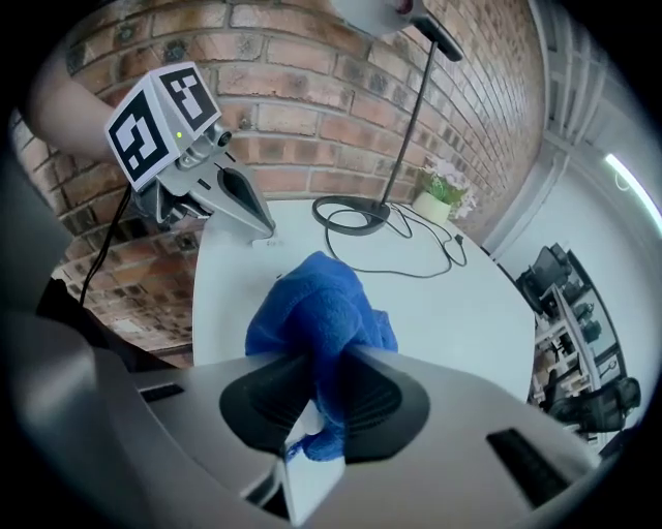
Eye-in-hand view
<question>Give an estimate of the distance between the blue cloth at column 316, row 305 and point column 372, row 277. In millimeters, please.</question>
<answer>around 142 mm</answer>
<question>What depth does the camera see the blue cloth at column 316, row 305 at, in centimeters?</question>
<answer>around 10.0 cm</answer>
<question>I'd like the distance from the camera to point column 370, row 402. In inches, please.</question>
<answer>around 2.5 in</answer>
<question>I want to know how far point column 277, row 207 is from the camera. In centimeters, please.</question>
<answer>around 30.3 cm</answer>
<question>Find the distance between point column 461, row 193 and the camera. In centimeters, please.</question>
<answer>around 37.1 cm</answer>
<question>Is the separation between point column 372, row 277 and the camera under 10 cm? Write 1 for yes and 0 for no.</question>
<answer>0</answer>
